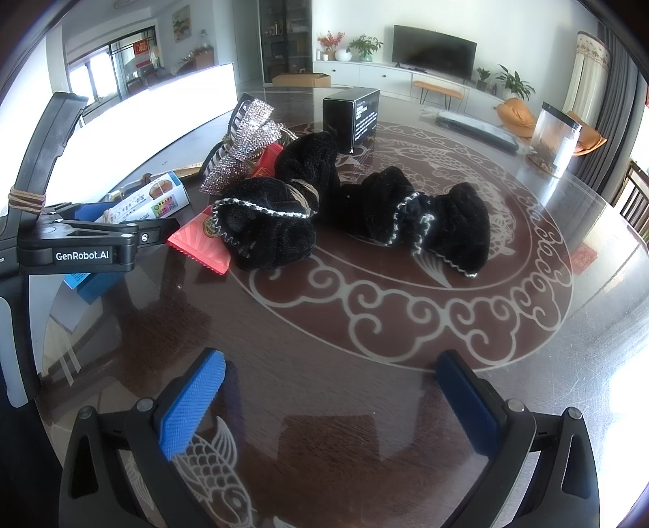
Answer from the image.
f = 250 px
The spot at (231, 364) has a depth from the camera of 11.1 centimeters.
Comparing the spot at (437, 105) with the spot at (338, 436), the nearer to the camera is the spot at (338, 436).
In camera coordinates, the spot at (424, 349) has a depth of 11.5 centimeters.
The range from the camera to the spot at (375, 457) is 8.6 centimeters.
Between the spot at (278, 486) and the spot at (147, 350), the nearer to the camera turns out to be the spot at (278, 486).
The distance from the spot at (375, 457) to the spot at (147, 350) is 13.2 centimeters.
